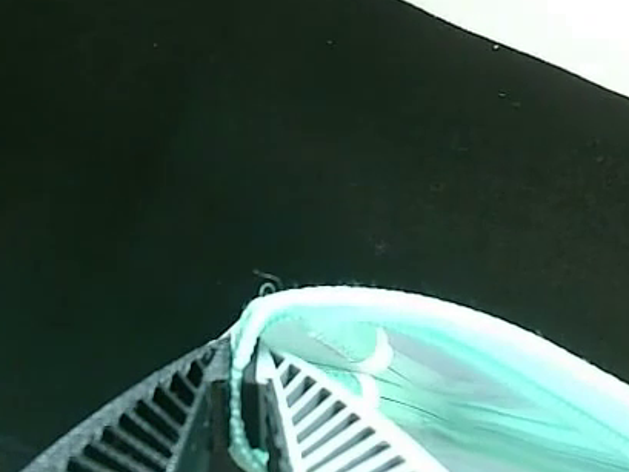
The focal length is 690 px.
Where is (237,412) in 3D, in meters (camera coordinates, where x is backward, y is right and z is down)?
(-0.138, -0.015, 0.035)

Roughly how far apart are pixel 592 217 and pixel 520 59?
78 mm

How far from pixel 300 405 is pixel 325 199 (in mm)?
176

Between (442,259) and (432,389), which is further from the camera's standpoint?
(442,259)

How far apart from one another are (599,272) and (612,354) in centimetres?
3.5

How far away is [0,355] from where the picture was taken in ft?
0.840

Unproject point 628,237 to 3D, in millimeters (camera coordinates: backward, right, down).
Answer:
(-309, 138, 1)

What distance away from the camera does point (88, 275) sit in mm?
268

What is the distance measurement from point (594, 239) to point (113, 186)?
206 mm

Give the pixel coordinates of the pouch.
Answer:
[486,422]

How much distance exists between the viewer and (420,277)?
28.8 cm

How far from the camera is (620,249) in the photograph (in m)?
0.308

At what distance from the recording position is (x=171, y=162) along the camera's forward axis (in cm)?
28.5

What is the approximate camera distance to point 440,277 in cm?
28.9

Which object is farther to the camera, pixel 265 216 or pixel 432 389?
pixel 265 216

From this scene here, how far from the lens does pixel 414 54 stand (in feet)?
1.034

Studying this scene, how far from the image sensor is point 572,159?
1.026 ft

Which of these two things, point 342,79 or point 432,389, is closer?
point 432,389
